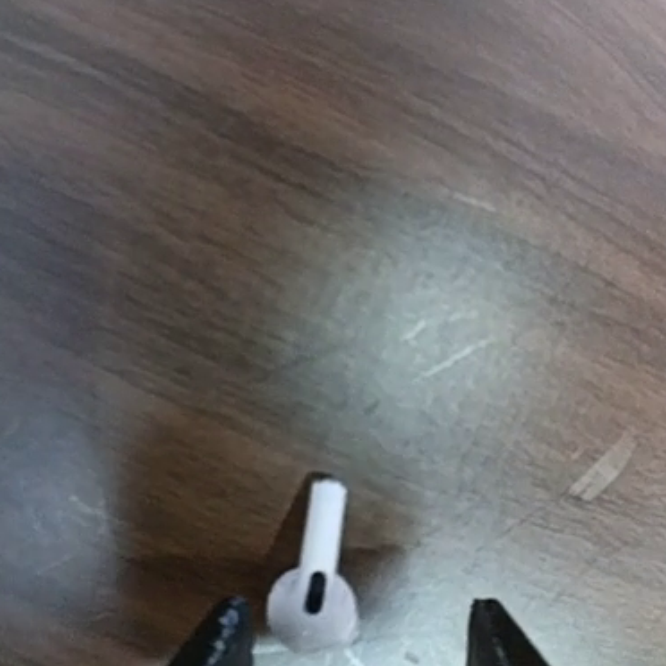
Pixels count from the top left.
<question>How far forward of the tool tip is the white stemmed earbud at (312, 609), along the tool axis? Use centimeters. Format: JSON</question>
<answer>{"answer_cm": 0.9}</answer>
